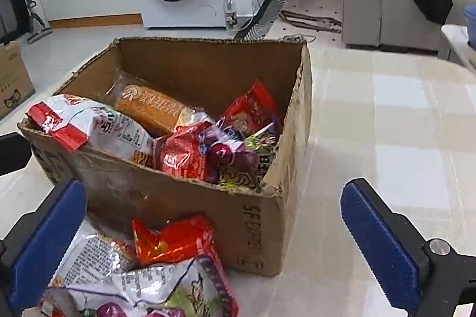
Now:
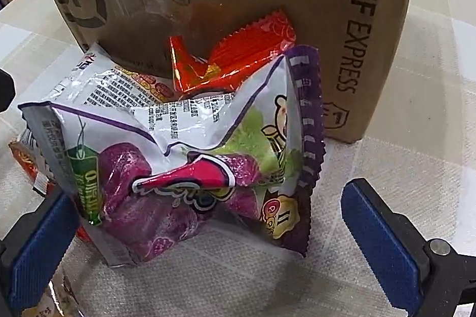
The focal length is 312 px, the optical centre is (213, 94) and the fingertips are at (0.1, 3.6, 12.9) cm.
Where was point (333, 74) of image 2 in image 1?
[244, 245]
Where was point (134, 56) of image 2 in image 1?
[107, 217]
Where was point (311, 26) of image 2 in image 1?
[222, 222]
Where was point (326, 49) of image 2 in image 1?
[235, 234]
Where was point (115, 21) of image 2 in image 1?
[90, 190]
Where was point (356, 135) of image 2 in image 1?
[275, 272]
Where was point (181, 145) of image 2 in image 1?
[143, 302]
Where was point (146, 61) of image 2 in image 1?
[116, 223]
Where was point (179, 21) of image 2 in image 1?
[138, 205]
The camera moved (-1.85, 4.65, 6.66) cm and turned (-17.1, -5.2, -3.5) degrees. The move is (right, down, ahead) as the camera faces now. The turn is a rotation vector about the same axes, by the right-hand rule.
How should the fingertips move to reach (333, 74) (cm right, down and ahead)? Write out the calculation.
In image 1: (244, 245)
Lens distortion: too large to triangulate
Depth ≈ 12.2 cm
Right of the camera ≈ 5.0 cm
Down from the camera ≈ -0.8 cm
Offset = (right, down, depth) − fingertips = (5.0, -0.8, 12.2) − (0.1, 3.6, 12.9) = (4.9, -4.4, -0.7) cm
Between the fingers? no
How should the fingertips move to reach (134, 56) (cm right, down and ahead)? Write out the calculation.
In image 1: (107, 217)
Lens distortion: too large to triangulate
Depth ≈ 18.8 cm
Right of the camera ≈ -4.9 cm
Down from the camera ≈ -2.4 cm
Offset = (right, down, depth) − fingertips = (-4.9, -2.4, 18.8) − (0.1, 3.6, 12.9) = (-5.0, -6.0, 5.9) cm
Between the fingers? no
